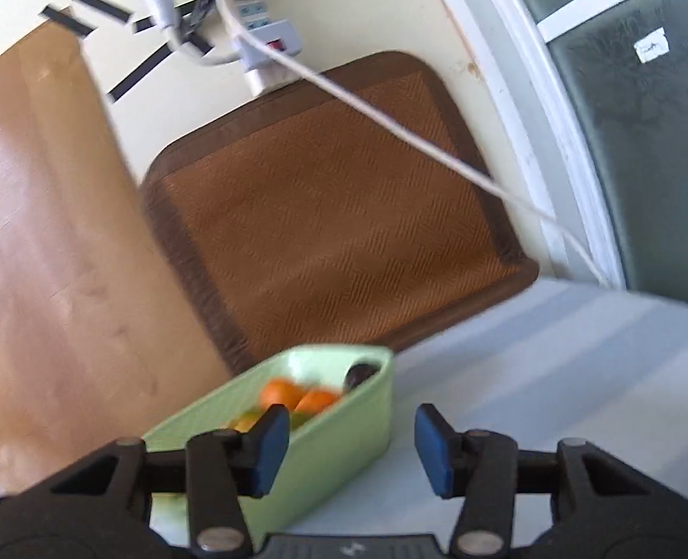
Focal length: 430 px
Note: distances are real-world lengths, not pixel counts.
The distance separating point [54, 362] and point [605, 524] is roughly 602 mm.
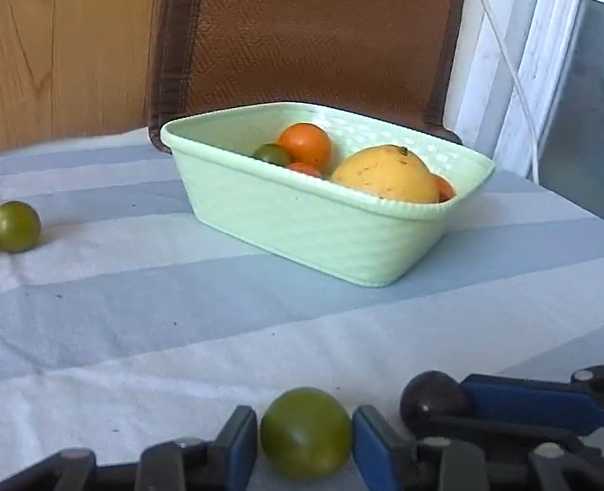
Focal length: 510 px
The distance separating point [77, 32] and point [591, 234] is roughly 489 mm.
